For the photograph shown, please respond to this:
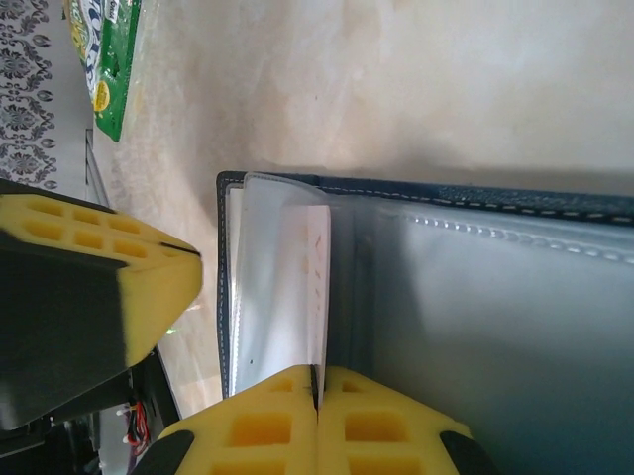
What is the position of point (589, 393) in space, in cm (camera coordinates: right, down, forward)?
(4.3, 2.4, 6.1)

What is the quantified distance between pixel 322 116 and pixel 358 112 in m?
0.015

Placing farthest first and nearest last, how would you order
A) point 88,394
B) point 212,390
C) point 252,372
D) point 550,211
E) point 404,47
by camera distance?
point 88,394 > point 212,390 > point 252,372 > point 404,47 > point 550,211

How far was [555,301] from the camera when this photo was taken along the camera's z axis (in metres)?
0.064

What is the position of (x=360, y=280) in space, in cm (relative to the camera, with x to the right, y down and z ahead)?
(1.1, 1.0, 10.0)

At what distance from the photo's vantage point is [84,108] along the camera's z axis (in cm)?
46.4

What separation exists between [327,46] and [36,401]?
0.422ft

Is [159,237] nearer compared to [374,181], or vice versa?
[374,181]

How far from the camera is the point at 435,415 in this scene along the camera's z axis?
2.67 inches

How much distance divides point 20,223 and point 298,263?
0.077 meters

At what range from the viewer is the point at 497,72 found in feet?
0.224

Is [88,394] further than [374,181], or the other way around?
[88,394]

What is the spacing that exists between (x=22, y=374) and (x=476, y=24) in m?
0.137

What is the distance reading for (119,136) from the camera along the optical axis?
0.320m

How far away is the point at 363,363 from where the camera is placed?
0.101 meters

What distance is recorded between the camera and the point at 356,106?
0.319 ft

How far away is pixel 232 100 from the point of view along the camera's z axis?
152 millimetres

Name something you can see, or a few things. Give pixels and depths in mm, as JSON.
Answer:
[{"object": "green packet", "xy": [107, 61], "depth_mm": 280}]
